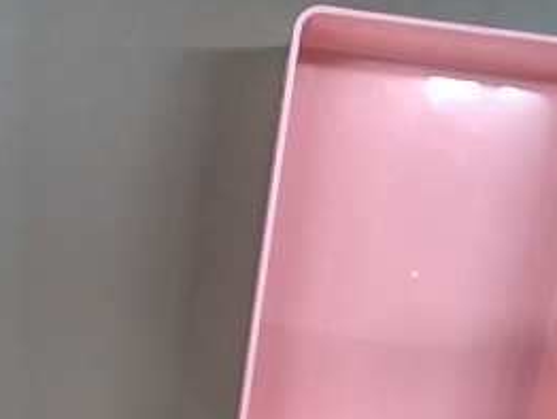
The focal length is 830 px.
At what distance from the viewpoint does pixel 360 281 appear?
601 mm

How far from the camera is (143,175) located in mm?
578

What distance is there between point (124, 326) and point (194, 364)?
0.059 m

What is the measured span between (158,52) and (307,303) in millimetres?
204

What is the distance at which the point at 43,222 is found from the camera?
57.2cm

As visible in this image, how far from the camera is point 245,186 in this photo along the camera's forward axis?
0.587 m

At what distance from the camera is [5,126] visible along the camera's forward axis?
0.564m

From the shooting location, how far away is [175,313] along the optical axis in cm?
58.8

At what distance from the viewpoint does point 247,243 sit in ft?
1.935

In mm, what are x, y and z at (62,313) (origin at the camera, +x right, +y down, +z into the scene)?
(-156, 75, 578)

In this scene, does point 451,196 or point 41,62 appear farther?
point 451,196

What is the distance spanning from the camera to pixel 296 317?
1.962ft

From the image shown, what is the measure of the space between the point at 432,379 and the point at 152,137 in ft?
0.886

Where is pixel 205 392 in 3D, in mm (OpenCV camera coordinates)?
(-54, 135, 595)

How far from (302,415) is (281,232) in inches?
5.42

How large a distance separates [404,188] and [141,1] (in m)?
0.222

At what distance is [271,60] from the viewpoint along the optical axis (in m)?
0.582

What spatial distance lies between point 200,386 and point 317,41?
25.2cm

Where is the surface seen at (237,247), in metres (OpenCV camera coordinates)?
(-0.031, 0.028, 0.589)

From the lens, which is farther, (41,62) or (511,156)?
(511,156)
